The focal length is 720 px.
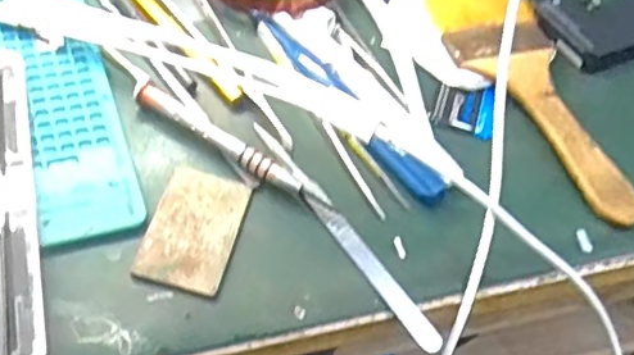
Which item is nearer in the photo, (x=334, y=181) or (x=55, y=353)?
(x=55, y=353)

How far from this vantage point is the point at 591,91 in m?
0.403

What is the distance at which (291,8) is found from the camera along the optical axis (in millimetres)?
395

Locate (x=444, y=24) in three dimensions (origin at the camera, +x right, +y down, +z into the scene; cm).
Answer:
(7.0, -8.4, 40.7)

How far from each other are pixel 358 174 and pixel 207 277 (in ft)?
0.297

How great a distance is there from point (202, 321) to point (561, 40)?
0.260m

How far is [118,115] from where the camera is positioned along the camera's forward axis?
0.340 metres

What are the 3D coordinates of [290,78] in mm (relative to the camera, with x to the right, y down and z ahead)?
(-14, -50, 370)

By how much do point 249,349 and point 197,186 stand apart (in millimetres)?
79

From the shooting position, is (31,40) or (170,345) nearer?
(170,345)

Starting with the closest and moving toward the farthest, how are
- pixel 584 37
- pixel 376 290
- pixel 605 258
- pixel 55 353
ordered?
pixel 55 353, pixel 376 290, pixel 605 258, pixel 584 37

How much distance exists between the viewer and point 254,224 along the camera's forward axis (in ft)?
1.038

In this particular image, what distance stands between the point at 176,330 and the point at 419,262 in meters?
0.109

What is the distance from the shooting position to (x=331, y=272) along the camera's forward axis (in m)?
0.307

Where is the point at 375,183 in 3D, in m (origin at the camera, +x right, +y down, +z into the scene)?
(0.027, 0.003, 0.340)

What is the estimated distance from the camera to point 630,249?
0.342m

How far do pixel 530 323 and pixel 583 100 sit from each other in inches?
6.19

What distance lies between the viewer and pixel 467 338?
46.8 centimetres

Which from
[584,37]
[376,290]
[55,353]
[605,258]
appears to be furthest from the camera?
[584,37]

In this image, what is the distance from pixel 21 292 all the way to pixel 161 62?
0.479ft

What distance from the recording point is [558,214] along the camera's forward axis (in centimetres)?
34.6

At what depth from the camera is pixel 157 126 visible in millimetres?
341

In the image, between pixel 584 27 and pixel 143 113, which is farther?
pixel 584 27
